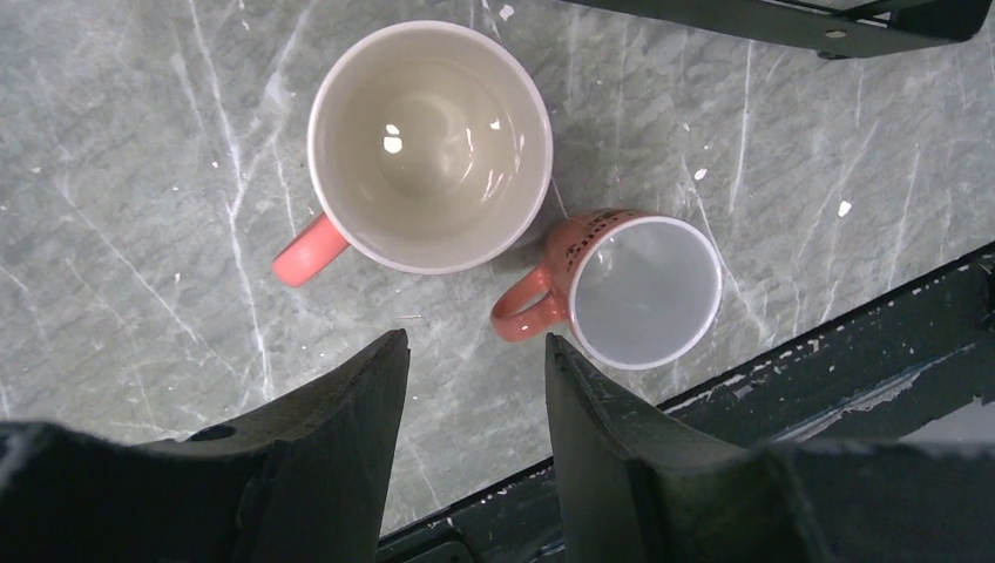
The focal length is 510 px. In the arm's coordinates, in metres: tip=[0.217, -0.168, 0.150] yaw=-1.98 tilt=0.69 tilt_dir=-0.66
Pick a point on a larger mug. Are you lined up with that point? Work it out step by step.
Larger mug: at (428, 146)
Spot straight below the gripper: (435, 260)
Gap right in the picture ~ -0.003 m
Gap up in the picture ~ 0.062 m
Picture right, in the arm's axes = (cos(yaw), sin(yaw)) = (cos(-1.98), sin(-1.98)) = (-0.398, -0.917)
Picture up, in the arm's axes = (-sin(yaw), cos(yaw)) = (0.917, -0.398)
Move = gap right * picture right + gap up * picture up = -0.003 * (-0.398, -0.917) + 0.062 * (0.917, -0.398) = (0.058, -0.022) m
Target = tip + move = (0.217, -0.168) + (0.058, -0.022) = (0.275, -0.190) m
Distance to move = sqrt(0.058**2 + (-0.022)**2) = 0.062 m
Lined up (within 0.02 m)? 0.062 >= 0.02, so no
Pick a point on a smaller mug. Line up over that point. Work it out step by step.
Smaller mug: at (644, 292)
Spot straight below the gripper: (435, 260)
Gap right in the picture ~ 0.105 m
Gap up in the picture ~ -0.011 m
Picture right, in the arm's axes = (cos(yaw), sin(yaw)) = (cos(-1.98), sin(-1.98)) = (-0.398, -0.917)
Picture up, in the arm's axes = (-sin(yaw), cos(yaw)) = (0.917, -0.398)
Move = gap right * picture right + gap up * picture up = 0.105 * (-0.398, -0.917) + (-0.011) * (0.917, -0.398) = (-0.052, -0.092) m
Target = tip + move = (0.217, -0.168) + (-0.052, -0.092) = (0.165, -0.260) m
Distance to move = sqrt((-0.052)**2 + (-0.092)**2) = 0.106 m
Lined up already (within 0.02 m)? 0.106 >= 0.02, so no
